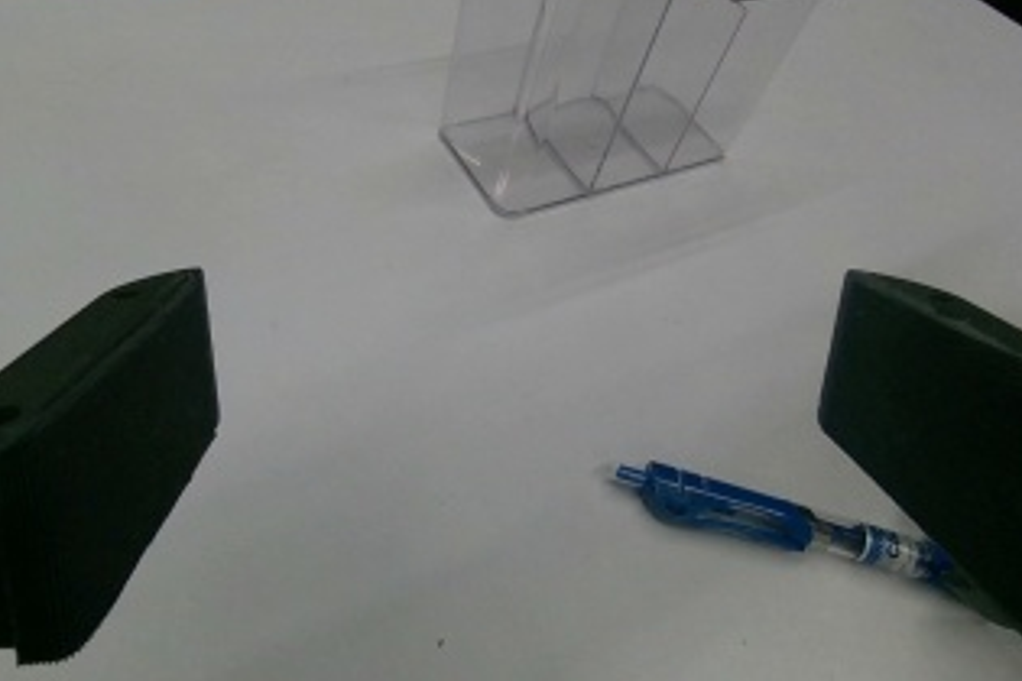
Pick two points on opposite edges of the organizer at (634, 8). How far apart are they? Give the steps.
Physical size ≈ 13.1 cm
Edges: (452, 61), (777, 61)
Size in the image = 777 − 452 = 325 px
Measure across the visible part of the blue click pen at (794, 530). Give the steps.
Physical size ≈ 10.3 cm
Edges: (618, 480), (949, 575)
Size in the image = √((949 − 618)² + (575 − 480)²) = 344 px
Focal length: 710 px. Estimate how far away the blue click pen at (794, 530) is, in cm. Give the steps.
Depth = focal length × physical size ÷ size in the image = 710 × 10.3 ÷ 344 = 21.3 cm
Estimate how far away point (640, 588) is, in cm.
19.7
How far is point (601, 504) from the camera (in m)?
0.212
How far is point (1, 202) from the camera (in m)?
0.245
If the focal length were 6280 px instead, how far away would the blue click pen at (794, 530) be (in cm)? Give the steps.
Depth = focal length × physical size ÷ size in the image = 6280 × 10.3 ÷ 344 = 188.0 cm
